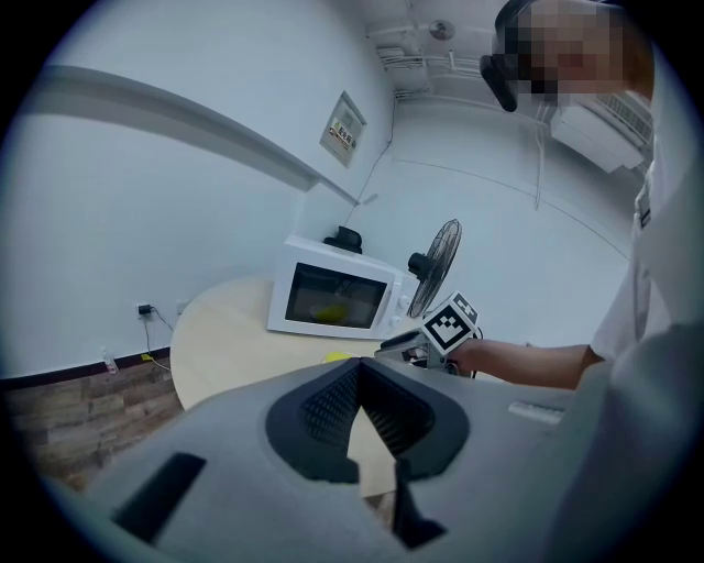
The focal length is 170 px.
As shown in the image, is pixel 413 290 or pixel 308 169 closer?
pixel 413 290

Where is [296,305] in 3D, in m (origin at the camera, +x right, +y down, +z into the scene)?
(-0.159, 0.070, 0.431)

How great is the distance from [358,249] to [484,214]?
4.438 ft

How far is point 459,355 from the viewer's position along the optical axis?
0.804 ft

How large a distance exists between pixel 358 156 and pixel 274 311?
1.71 m

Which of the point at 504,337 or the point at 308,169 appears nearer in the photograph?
the point at 308,169

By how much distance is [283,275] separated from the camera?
0.39 m

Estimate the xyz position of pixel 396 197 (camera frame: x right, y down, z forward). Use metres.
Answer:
(0.450, -0.901, 1.691)

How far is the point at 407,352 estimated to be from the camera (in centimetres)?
27.7

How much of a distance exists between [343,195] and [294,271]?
57.80 inches

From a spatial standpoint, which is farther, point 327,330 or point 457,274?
point 457,274

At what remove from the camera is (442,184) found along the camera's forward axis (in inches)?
58.22

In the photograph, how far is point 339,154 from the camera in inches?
49.30

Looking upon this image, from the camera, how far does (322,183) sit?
4.360 feet

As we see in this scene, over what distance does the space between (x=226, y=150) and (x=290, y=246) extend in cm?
94.5

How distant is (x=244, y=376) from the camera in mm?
270

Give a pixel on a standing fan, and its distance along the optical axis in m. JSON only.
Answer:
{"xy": [439, 251], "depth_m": 1.141}

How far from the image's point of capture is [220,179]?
2.391ft
